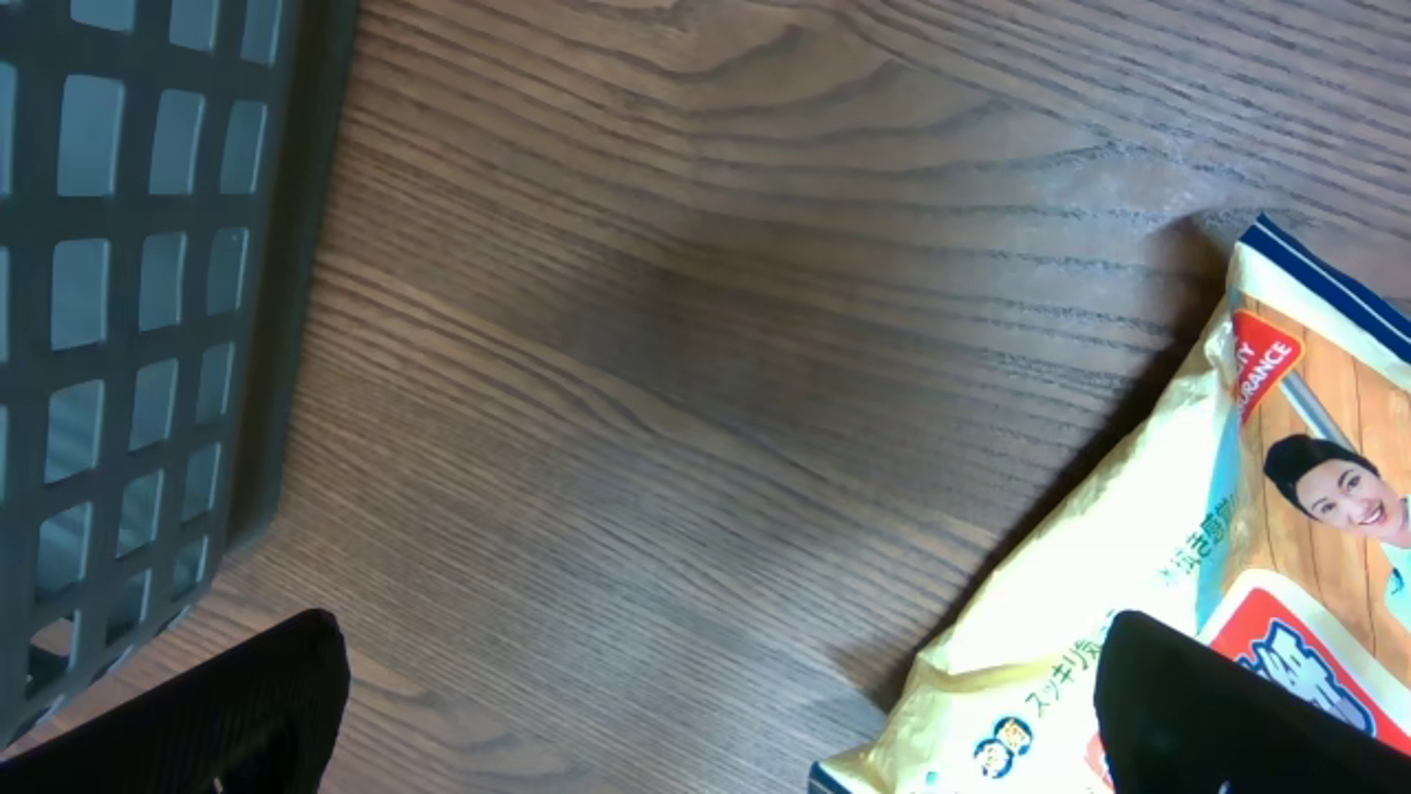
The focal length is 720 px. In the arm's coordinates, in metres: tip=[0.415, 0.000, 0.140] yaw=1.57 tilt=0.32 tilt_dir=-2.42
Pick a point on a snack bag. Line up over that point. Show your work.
Snack bag: pixel (1231, 530)
Spot straight below the gripper: (800, 408)
Error right in the image ≈ 0.115 m
Error up in the image ≈ -0.018 m
Image right, in the arm's axes = (cos(yaw), sin(yaw)) = (cos(1.57), sin(1.57)) = (0.001, 1.000)
Image up, in the arm's axes = (-sin(yaw), cos(yaw)) = (-1.000, 0.001)
Move = error right · image right + error up · image up = 0.115 · (0.001, 1.000) + (-0.018) · (-1.000, 0.001) = (0.018, 0.115) m
Target = tip + move = (0.415, 0.000) + (0.018, 0.115) = (0.433, 0.115) m
Distance to move = √(0.018² + 0.115²) = 0.116 m
Lined up before the move (within 0.02 m)? 0.116 ≥ 0.02, so no
